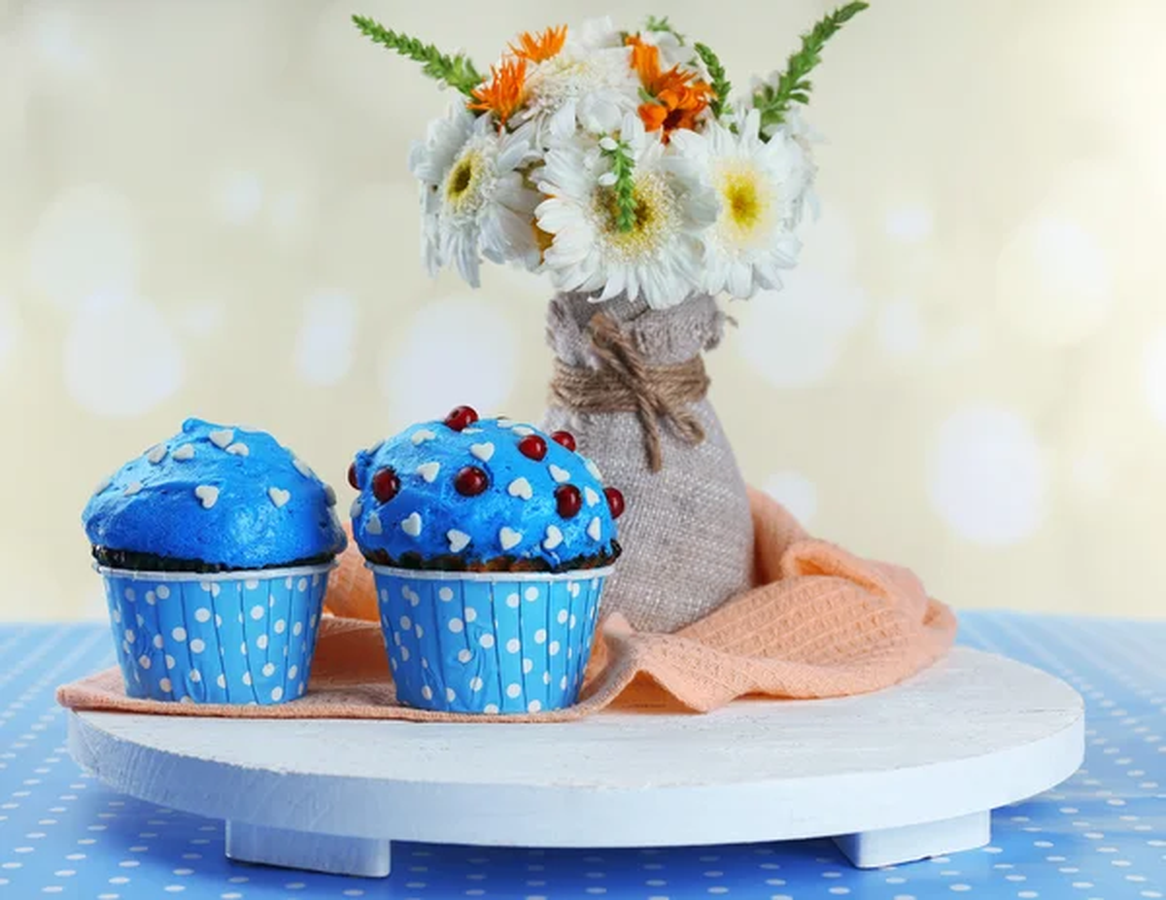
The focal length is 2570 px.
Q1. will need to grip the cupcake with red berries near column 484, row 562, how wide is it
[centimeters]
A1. 8.8 centimeters

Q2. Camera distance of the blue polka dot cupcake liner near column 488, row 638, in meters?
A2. 0.742 meters

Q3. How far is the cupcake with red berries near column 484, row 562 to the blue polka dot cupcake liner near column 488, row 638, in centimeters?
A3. 2.3 centimeters

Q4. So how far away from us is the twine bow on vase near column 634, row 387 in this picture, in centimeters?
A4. 83.3 centimeters

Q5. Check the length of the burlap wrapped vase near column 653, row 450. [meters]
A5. 0.106 meters

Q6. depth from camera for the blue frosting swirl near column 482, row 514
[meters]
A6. 0.736 meters

